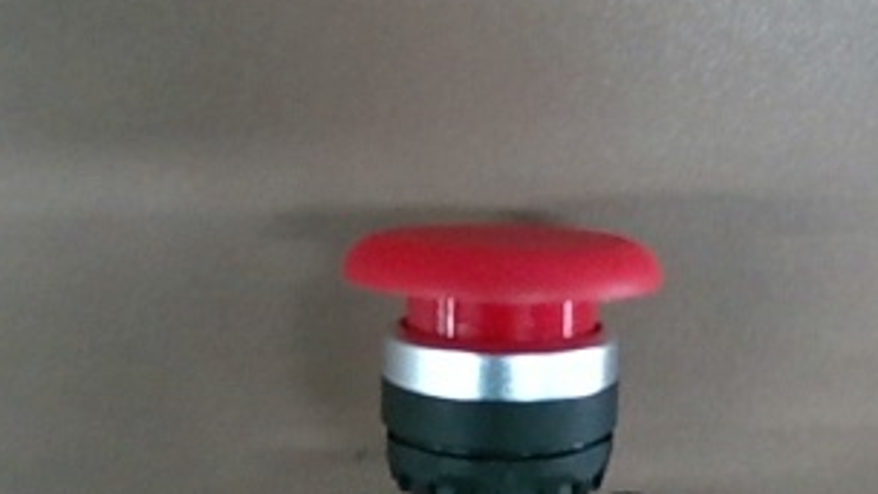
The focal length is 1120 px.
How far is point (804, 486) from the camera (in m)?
0.182
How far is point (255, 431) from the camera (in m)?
0.172
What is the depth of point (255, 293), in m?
0.167
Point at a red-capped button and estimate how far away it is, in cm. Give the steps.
Location: (483, 284)
Opposite edges: (365, 288), (657, 288)
Size in pixels = 657 - 365 = 292 px
Real size ≈ 3.7 cm
Distance from the camera = focal length · real size / size in pixels = 1120 · 3.7 / 292 = 14.2 cm
